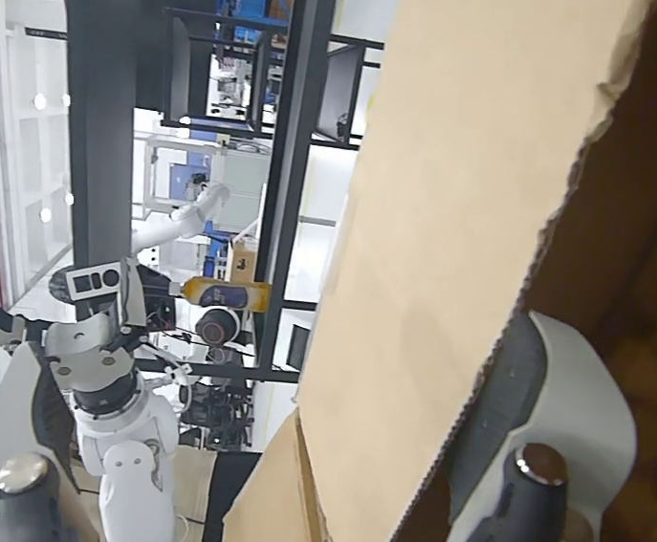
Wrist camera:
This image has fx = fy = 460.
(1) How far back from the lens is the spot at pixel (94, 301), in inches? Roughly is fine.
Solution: 17 in or so.
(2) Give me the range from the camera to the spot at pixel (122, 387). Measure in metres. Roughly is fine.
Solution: Somewhere near 0.41 m.
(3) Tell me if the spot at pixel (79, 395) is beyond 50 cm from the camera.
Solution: No.
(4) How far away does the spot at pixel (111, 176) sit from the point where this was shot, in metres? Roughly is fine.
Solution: 0.81 m from the camera.
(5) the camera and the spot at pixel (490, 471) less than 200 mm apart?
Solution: Yes.
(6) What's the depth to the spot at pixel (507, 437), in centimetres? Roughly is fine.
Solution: Maybe 8 cm.
